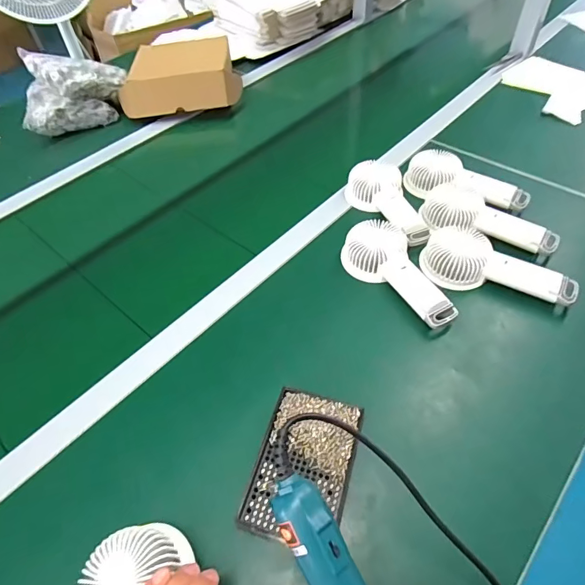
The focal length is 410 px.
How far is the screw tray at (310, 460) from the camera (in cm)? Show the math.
Endpoints: (319, 395), (278, 541)
Real size ≈ 14.8 cm
Size in the image = √((319 - 278)² + (541 - 395)²) = 152 px
Distance from the camera = focal length × real size / size in the image = 410 × 14.8 / 152 = 39.9 cm
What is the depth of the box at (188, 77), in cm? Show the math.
Endpoints: (119, 94), (242, 79)
Real size ≈ 27.0 cm
Size in the image = √((242 - 119)² + (94 - 79)²) = 124 px
Distance from the camera = focal length × real size / size in the image = 410 × 27.0 / 124 = 89.3 cm
